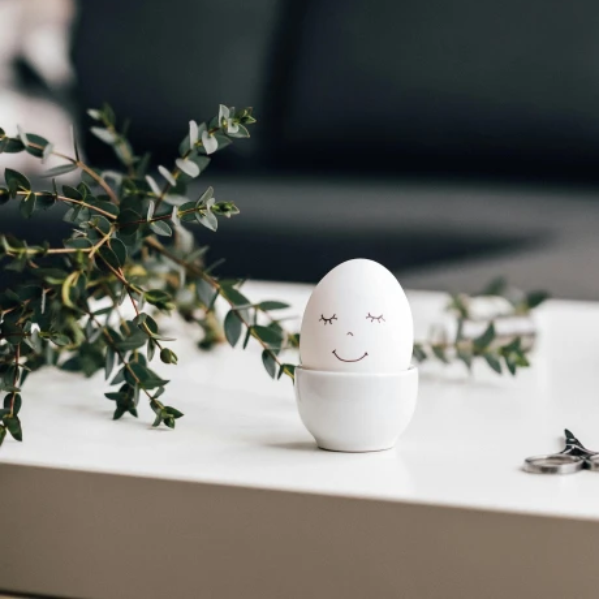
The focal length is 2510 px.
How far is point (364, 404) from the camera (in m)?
0.979
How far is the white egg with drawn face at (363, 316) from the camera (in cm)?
98.9
